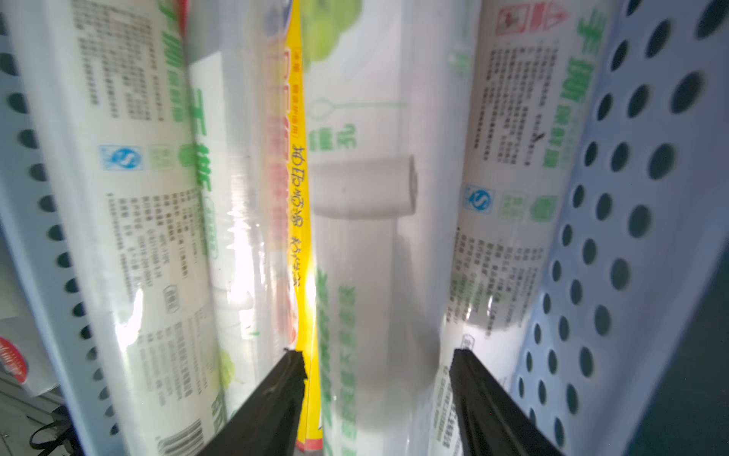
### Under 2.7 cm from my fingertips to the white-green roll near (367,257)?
no

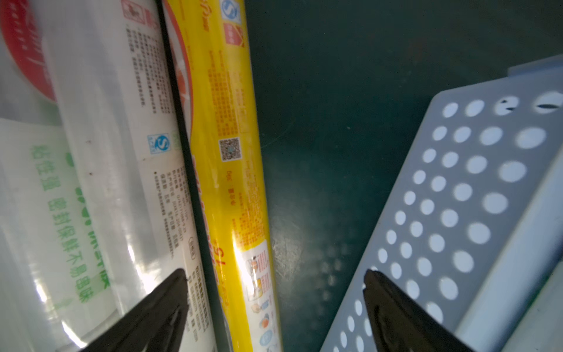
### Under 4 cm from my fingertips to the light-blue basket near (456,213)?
no

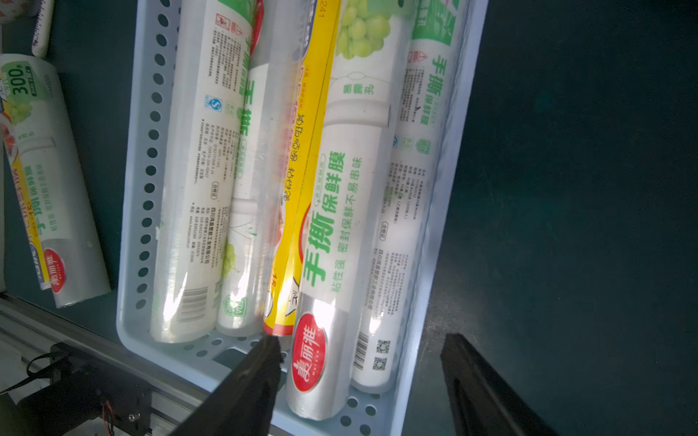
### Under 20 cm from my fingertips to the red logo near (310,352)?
yes

